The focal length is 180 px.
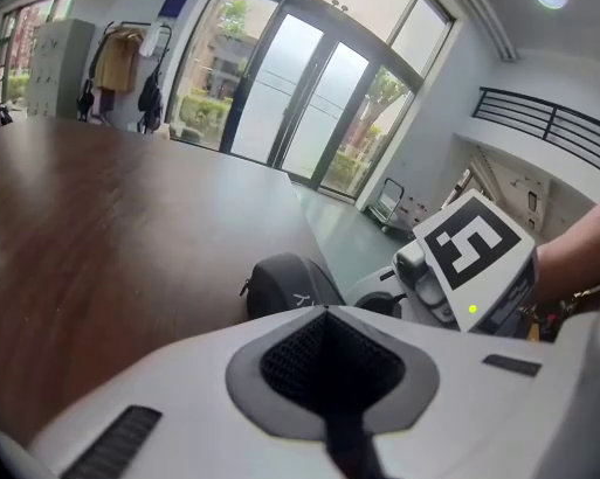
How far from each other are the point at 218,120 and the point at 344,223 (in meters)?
2.39

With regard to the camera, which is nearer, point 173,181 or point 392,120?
point 173,181

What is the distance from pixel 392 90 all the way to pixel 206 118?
293.8cm

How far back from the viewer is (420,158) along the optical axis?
2.57 meters

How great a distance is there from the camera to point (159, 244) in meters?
0.21

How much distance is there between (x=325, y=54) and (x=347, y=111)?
917 millimetres

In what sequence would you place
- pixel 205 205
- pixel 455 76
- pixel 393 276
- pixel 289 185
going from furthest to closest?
pixel 455 76
pixel 289 185
pixel 205 205
pixel 393 276

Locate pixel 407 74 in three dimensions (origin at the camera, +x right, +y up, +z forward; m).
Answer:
(1.677, 2.666, 1.800)

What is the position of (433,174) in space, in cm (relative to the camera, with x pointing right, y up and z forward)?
(267.9, 127.5, 281.5)

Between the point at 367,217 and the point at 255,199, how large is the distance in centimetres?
298.0

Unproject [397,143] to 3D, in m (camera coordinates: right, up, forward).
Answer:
(1.609, 1.611, 2.418)

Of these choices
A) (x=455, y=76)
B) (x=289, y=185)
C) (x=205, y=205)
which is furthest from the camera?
(x=455, y=76)

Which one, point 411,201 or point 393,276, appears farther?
point 411,201

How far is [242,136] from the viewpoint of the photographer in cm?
231.0

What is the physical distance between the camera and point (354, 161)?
9.219 ft

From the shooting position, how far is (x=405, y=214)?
9.689 feet

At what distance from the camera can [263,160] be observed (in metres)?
2.60

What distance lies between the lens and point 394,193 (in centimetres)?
261.2

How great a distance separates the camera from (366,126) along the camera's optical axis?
2414 mm

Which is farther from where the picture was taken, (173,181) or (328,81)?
(328,81)

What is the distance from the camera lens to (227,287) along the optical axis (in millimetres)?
214

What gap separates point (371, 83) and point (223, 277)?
318.8 centimetres

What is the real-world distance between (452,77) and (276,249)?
402.6 cm
